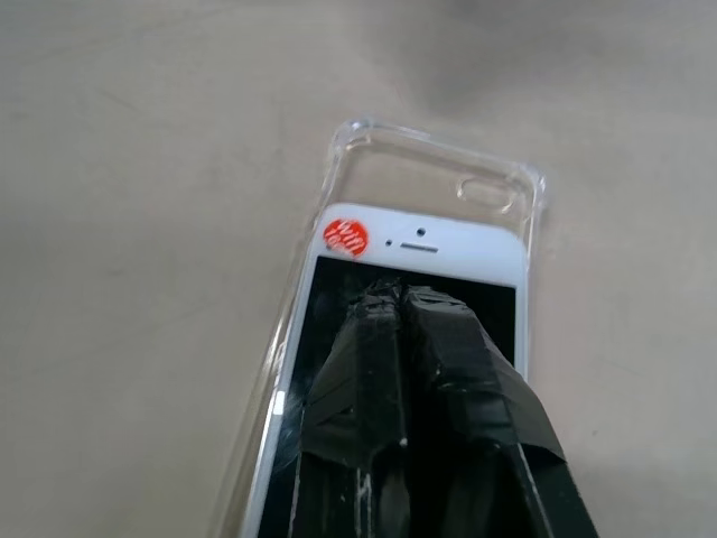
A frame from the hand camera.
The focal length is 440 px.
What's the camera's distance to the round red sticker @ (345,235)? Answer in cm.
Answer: Roughly 12.3 cm from the viewpoint.
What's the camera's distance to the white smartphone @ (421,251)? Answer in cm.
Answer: Roughly 12.0 cm from the viewpoint.
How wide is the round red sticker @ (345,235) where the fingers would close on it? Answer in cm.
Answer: roughly 1.2 cm
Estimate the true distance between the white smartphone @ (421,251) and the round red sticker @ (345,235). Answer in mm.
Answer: My estimate is 21 mm.
